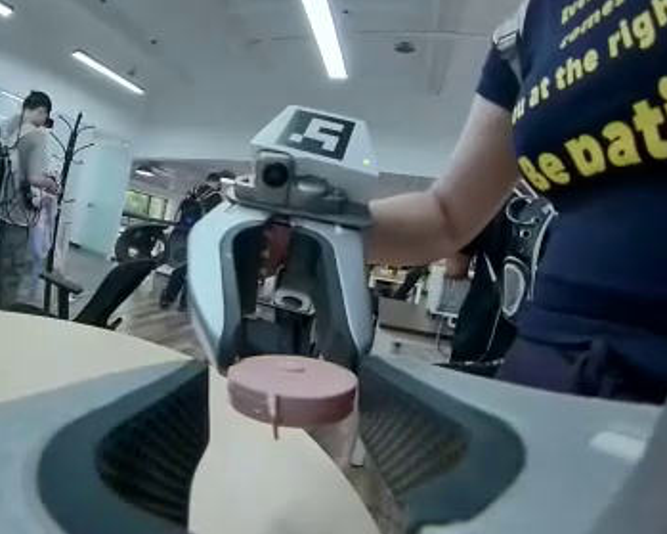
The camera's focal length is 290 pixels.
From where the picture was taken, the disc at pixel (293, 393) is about 8.5 centimeters away.
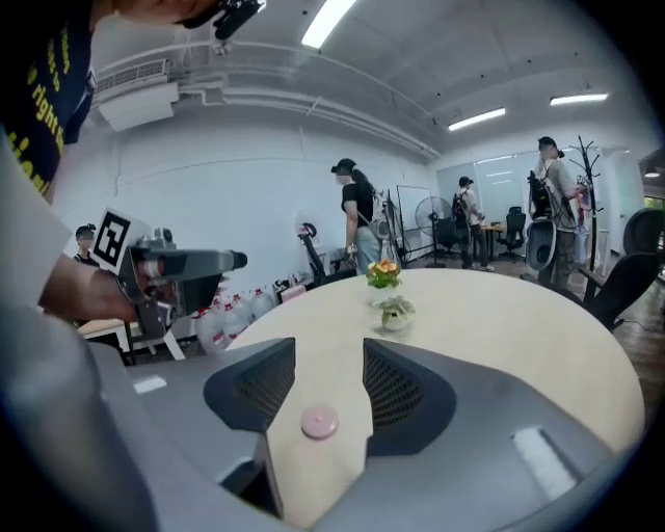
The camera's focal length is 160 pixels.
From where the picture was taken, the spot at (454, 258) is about 310.8 centimeters away.
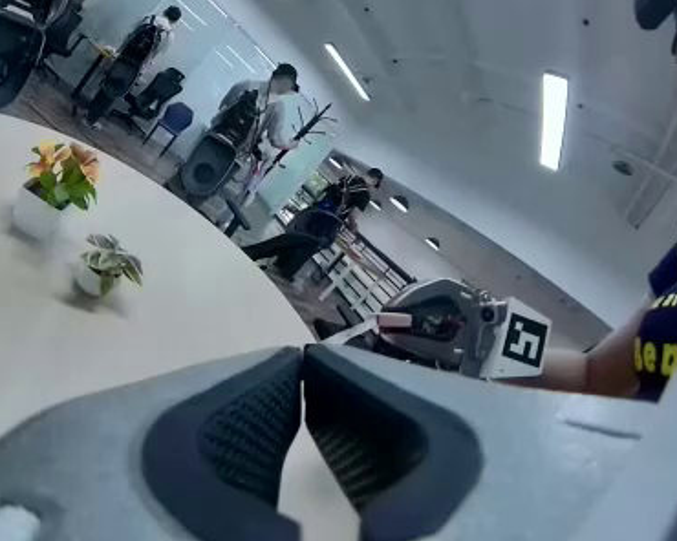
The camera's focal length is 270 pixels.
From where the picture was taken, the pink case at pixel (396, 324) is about 29.0 centimeters away.
